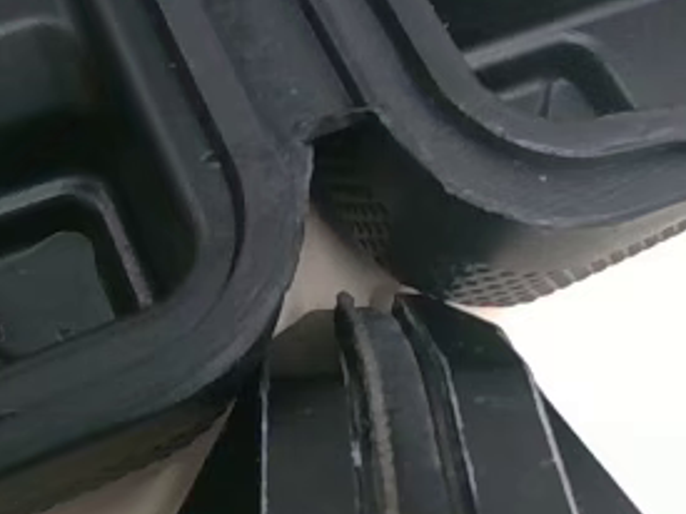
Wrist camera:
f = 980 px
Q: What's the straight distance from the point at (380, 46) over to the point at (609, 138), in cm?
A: roughly 2.0 centimetres
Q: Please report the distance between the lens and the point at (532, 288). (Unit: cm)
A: roughly 10.2 centimetres
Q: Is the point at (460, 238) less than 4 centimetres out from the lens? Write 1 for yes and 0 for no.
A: 0
